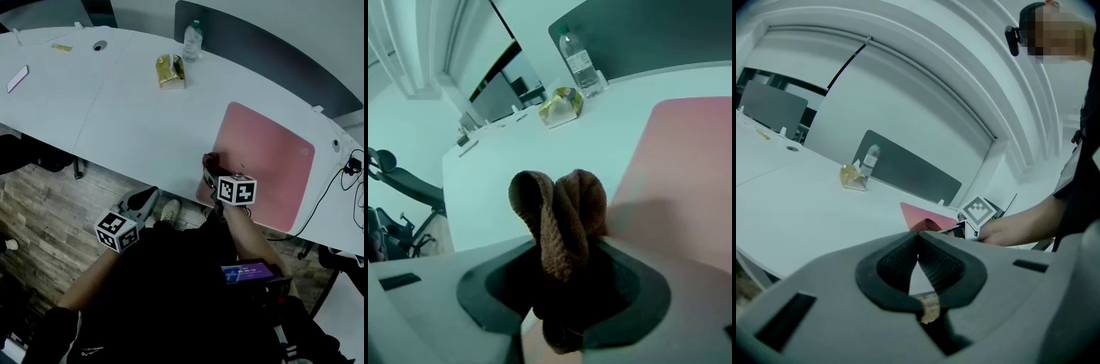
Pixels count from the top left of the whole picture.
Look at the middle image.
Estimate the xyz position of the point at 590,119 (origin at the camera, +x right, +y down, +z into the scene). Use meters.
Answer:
(0.087, -0.138, 0.306)

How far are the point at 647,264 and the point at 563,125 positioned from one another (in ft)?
1.139

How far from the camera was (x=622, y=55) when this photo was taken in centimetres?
29.3

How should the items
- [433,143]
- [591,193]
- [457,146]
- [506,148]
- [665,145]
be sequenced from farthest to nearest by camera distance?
[433,143] > [457,146] > [506,148] > [665,145] > [591,193]

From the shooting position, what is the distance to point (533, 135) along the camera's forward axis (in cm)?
42.4

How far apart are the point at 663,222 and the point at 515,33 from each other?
3.778ft

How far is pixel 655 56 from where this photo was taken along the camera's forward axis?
244 mm

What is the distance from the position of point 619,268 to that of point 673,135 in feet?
0.587

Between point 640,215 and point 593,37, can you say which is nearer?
point 640,215

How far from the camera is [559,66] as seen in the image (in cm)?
71.8

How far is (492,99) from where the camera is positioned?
0.923 meters

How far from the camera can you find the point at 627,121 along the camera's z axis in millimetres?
225

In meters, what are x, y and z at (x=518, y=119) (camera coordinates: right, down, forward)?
(-0.158, -0.305, 0.700)

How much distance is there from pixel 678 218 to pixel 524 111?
811 mm

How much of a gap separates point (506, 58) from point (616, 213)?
5.091 ft

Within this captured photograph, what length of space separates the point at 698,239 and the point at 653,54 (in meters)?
0.419

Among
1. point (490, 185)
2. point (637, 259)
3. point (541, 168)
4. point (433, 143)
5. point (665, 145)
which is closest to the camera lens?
point (637, 259)

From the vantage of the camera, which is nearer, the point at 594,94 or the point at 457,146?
the point at 594,94

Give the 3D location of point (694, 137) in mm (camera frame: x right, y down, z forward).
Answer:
(172, -47, 129)

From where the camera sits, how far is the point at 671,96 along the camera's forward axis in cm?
19.8

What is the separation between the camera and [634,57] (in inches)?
11.02

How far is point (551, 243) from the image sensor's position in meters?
0.080

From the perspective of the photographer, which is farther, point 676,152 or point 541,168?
point 541,168
